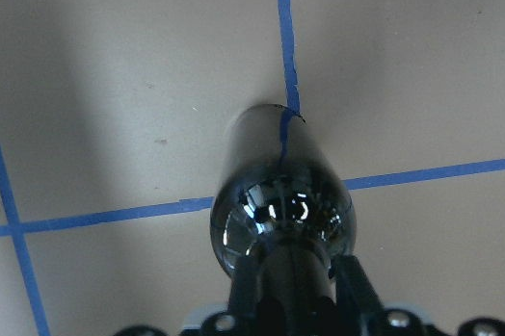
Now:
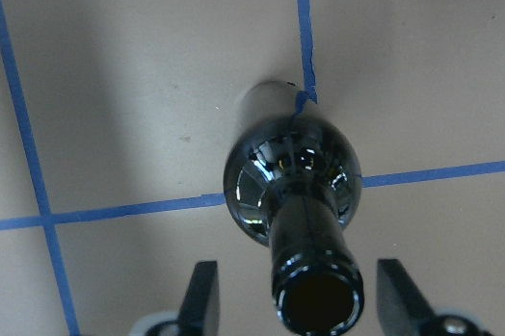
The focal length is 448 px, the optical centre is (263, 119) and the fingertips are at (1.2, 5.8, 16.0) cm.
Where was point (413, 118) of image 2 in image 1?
[403, 119]
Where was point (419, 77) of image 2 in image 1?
[407, 76]
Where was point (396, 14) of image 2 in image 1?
[382, 11]
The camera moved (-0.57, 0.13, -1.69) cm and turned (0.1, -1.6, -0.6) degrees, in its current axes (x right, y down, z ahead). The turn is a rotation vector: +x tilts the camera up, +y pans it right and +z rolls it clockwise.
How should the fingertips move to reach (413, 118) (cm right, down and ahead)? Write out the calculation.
In image 1: (403, 119)
Lens distortion: small
Corrected for the turn = (403, 119) rotated by (-0.1, 1.6, 0.6) degrees = (417, 121)
Shift in x = 417 - 413 = 4 px, too small to triangulate
Estimated depth ≈ 37.9 cm
Right of the camera = (x - centre x) · depth / focal length = (413 - 263) · 37.9 / 448 = 12.7 cm
Down from the camera = (y - centre y) · depth / focal length = (118 - 119) · 37.9 / 448 = -0.1 cm
Offset = (right, down, depth) - fingertips = (12.7, -0.1, 37.9) - (1.2, 5.8, 16.0) = (11.5, -5.9, 21.9) cm
Would the fingertips close on that exact spot? no
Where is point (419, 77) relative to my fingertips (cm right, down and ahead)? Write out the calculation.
In image 1: (407, 76)
Lens distortion: small
Corrected for the turn = (407, 76) rotated by (-0.1, 1.6, 0.6) degrees = (421, 78)
Shift in x = 421 - 419 = 2 px, too small to triangulate
Estimated depth ≈ 37.1 cm
Right of the camera = (x - centre x) · depth / focal length = (419 - 263) · 37.1 / 448 = 12.9 cm
Down from the camera = (y - centre y) · depth / focal length = (77 - 119) · 37.1 / 448 = -3.5 cm
Offset = (right, down, depth) - fingertips = (12.9, -3.5, 37.1) - (1.2, 5.8, 16.0) = (11.7, -9.3, 21.1) cm
Would the fingertips close on that exact spot? no
